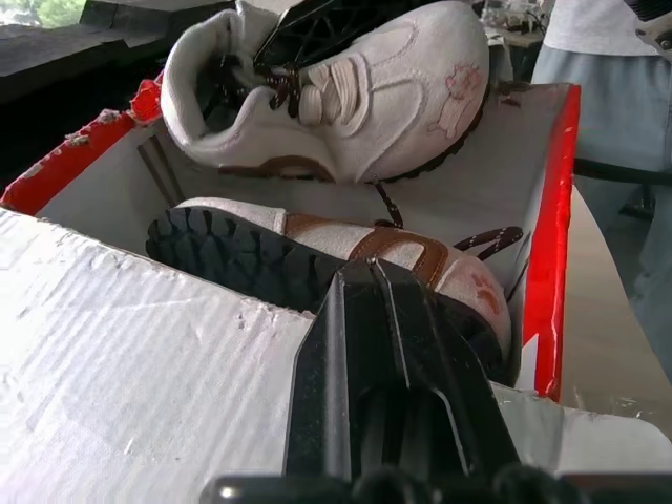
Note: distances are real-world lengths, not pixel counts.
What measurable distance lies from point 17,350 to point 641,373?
274mm

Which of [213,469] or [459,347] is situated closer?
[459,347]

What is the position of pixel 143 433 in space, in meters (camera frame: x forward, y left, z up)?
(0.093, 0.043, -0.040)

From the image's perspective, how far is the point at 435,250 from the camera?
13.4cm

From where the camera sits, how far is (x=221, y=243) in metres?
0.141

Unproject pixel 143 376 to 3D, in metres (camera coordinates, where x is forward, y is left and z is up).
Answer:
(0.099, 0.046, -0.029)

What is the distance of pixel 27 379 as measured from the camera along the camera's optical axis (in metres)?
0.104

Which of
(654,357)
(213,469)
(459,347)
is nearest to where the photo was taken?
(459,347)

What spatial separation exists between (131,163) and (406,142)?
4.68 inches

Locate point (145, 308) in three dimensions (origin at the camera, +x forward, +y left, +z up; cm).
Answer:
(10.8, 4.9, -1.4)

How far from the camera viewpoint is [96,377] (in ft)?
0.331

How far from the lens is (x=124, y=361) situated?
10.1 centimetres

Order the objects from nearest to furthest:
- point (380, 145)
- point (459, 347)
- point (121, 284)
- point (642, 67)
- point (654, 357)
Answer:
point (459, 347)
point (121, 284)
point (380, 145)
point (654, 357)
point (642, 67)

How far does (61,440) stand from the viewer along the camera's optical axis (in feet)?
0.310

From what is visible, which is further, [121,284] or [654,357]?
[654,357]

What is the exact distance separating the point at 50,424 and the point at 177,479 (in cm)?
3.6

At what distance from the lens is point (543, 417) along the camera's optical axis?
8.4 cm

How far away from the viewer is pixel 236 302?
0.104 m

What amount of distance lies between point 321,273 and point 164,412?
2.26 inches

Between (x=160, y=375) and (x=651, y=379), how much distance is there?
24.2 centimetres

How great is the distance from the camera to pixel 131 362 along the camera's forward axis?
0.101 metres

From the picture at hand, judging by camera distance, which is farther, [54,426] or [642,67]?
[642,67]

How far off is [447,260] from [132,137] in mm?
143
